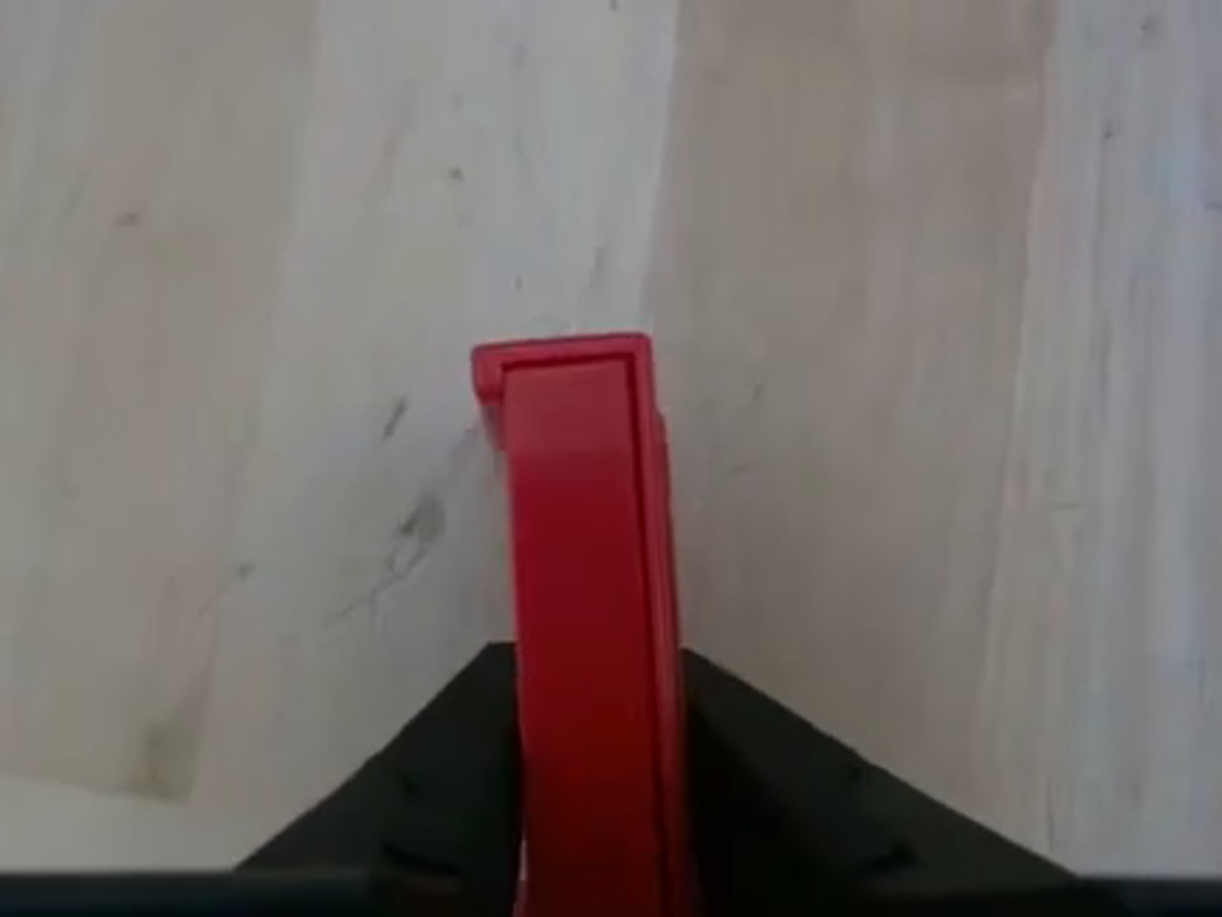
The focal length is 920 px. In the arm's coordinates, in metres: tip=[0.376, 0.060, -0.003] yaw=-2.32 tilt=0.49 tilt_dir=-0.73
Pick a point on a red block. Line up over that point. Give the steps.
Red block: at (591, 636)
Spot straight below the gripper: (583, 678)
Gap right in the picture ≈ -0.001 m
Gap up in the picture ≈ 0.006 m
Picture right, in the arm's axes = (cos(yaw), sin(yaw)) = (cos(-2.32), sin(-2.32)) = (-0.681, -0.732)
Picture up, in the arm's axes = (-sin(yaw), cos(yaw)) = (0.732, -0.681)
Move = gap right × picture right + gap up × picture up = -0.001 × (-0.681, -0.732) + 0.006 × (0.732, -0.681) = (0.005, -0.003) m
Target = tip + move = (0.376, 0.060) + (0.005, -0.003) = (0.381, 0.057) m
Distance to move = √(0.005² + (-0.003)²) = 0.006 m
Lined up before moving (within 0.02 m)? 0.006 < 0.02, so yes
